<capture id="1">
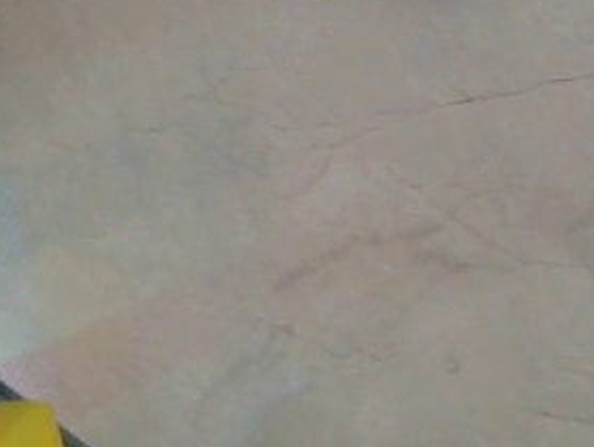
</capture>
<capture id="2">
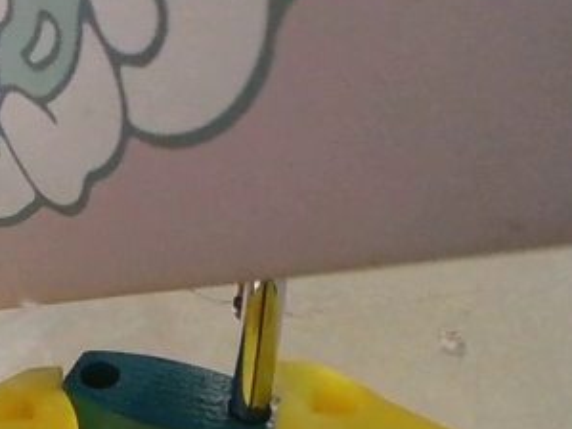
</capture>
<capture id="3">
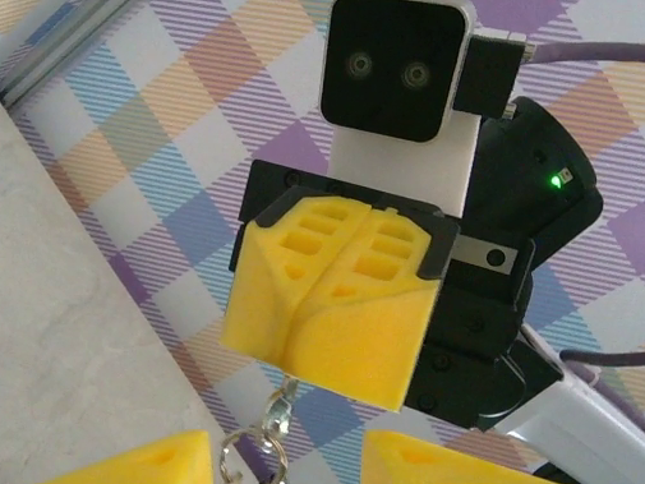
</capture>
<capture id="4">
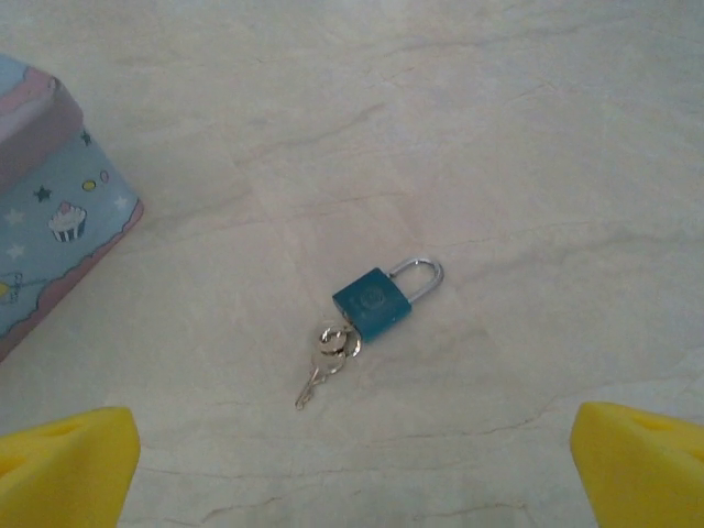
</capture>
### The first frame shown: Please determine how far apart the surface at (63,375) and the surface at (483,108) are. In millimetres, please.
423mm

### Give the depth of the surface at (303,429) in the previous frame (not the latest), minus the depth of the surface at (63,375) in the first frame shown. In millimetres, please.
208mm

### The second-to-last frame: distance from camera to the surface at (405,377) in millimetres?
112mm

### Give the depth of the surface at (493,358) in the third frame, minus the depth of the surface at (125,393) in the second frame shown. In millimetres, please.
82mm

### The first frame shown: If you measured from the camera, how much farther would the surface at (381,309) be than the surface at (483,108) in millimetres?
66mm

